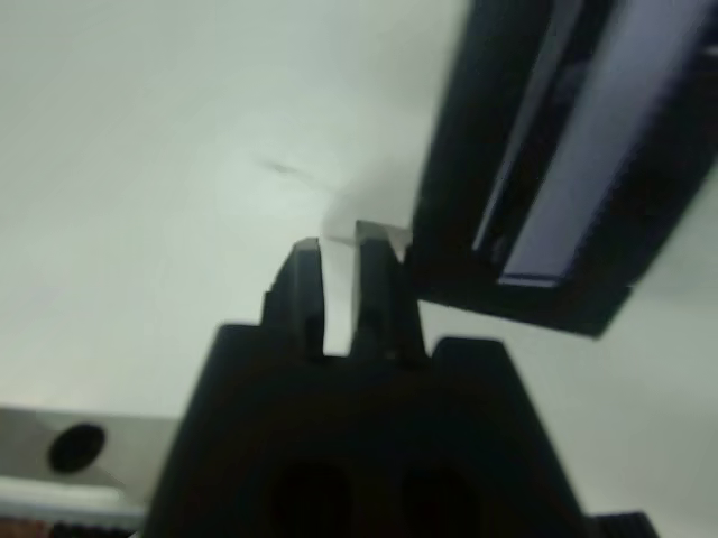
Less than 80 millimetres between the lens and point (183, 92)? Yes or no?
No
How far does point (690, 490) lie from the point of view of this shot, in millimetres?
143 millimetres
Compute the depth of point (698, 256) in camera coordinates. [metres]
0.095 metres
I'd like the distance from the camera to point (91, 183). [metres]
0.142 metres
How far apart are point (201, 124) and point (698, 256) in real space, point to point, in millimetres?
161 millimetres
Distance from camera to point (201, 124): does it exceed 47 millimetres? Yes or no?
Yes
